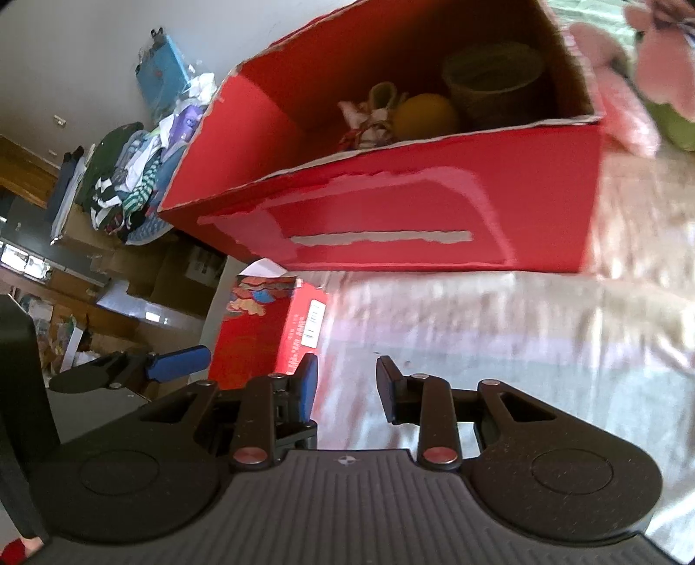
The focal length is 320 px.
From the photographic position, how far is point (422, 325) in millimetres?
216

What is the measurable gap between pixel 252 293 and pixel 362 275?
92 millimetres

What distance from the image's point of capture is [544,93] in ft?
0.549

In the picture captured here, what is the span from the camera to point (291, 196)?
15.8 centimetres

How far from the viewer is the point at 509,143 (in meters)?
0.092

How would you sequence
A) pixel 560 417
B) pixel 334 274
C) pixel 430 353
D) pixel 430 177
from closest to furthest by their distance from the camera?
1. pixel 560 417
2. pixel 430 177
3. pixel 430 353
4. pixel 334 274

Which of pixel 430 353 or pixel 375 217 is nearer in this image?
pixel 375 217

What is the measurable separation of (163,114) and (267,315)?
0.857 meters

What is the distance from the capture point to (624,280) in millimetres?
148

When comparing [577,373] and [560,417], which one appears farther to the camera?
[577,373]

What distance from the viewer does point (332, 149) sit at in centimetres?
33.7

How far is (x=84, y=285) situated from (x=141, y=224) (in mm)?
3451

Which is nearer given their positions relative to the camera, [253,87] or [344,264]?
[344,264]

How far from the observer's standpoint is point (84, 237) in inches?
33.78

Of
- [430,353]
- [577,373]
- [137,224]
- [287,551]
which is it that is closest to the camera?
[287,551]

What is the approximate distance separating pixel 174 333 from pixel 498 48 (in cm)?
205.8

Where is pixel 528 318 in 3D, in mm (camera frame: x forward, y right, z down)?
(178, 111, 23)

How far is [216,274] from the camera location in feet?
4.445

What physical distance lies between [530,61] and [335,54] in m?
0.171

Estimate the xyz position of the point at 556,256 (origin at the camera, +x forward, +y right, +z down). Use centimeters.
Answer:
(15.6, 11.8, -1.4)

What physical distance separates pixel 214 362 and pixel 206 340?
106mm

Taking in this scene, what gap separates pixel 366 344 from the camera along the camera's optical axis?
0.234 meters

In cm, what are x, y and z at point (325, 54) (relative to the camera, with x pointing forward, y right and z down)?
(24.8, -2.1, -21.1)
